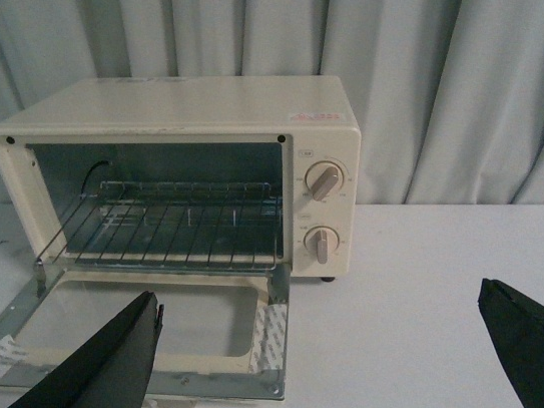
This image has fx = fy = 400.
Input: Which of these two is further from the camera: the surface at (220, 41), the surface at (219, 328)?
Output: the surface at (220, 41)
Input: How far is the surface at (385, 243) from where the picture was taken in inches?
Output: 21.7 in
Input: Compute the depth of the surface at (396, 282) in camera coordinates. (Unit: inches)
Output: 19.0 in
